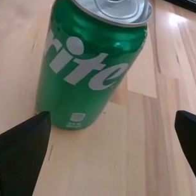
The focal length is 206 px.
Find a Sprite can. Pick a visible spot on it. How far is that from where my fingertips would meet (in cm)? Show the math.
Where the fingertips would meet: pixel (116, 118), depth ≈ 10.9 cm
Sprite can: pixel (94, 51), depth ≈ 11.5 cm
Forward = object depth − fingertip depth = 11.5 − 10.9 = 0.6 cm
Right of the fingertips ≈ -1.1 cm
Down from the fingertips ≈ -3.7 cm
Straight-line distance = √(forward² + right² + down²) = √(0.6² + (-1.1)² + (-3.7)²) = 3.9 cm
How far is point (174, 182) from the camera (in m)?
0.20
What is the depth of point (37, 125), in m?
0.09
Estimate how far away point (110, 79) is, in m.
0.13
